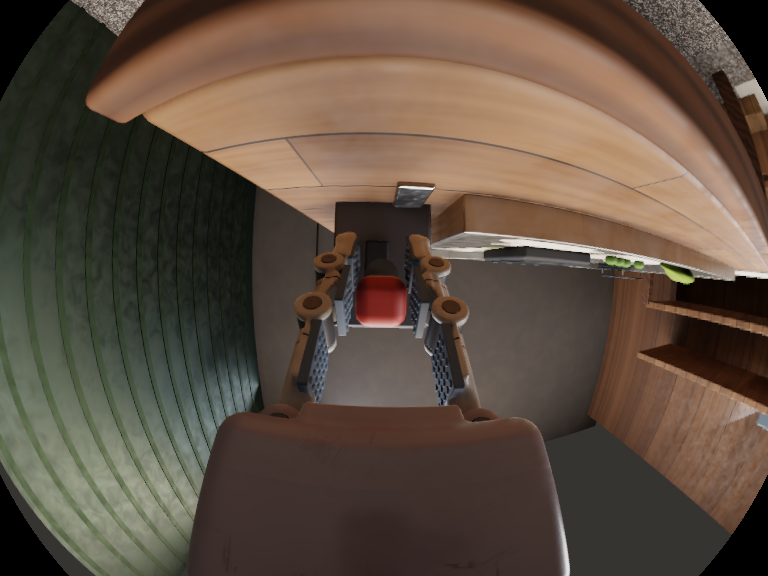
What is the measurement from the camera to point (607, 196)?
139 millimetres

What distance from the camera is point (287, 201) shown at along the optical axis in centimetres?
24.3

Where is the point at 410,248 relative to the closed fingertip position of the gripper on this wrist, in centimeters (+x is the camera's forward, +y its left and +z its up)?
(-0.5, -1.5, 0.9)

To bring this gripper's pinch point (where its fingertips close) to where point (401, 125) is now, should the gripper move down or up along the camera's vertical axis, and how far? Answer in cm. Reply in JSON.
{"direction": "up", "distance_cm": 6.1}

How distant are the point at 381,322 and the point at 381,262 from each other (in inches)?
1.51

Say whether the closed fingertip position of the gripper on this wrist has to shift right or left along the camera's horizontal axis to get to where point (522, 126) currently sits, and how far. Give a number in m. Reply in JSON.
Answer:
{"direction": "right", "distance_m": 0.061}

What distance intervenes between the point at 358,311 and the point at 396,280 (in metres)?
0.026

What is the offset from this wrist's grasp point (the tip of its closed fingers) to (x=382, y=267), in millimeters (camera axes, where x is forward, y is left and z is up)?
(14, 0, 1)

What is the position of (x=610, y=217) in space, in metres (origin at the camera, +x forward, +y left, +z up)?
(0.192, -0.242, 0.075)

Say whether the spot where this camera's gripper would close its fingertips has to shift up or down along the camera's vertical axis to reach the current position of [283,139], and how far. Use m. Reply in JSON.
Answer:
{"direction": "up", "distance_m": 0.063}

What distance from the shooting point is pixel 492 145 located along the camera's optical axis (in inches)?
4.28

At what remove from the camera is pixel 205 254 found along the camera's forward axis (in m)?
1.050

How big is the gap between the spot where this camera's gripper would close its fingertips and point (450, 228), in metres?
0.136

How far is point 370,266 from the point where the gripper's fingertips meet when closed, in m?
0.016

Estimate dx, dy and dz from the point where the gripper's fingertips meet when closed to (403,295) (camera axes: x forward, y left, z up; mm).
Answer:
(-4, -11, -16)

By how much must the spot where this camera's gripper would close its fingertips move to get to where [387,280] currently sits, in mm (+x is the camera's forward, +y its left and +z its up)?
(-5, -3, -8)

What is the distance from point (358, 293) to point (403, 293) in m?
0.024

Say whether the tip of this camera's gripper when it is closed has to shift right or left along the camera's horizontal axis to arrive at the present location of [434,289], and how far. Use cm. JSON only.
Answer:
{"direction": "right", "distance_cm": 2.3}

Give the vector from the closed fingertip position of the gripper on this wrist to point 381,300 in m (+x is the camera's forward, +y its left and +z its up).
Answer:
(-0.007, 0.000, -0.018)

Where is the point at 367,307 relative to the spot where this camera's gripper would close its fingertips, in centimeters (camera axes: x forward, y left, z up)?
(-0.7, 0.7, -2.2)
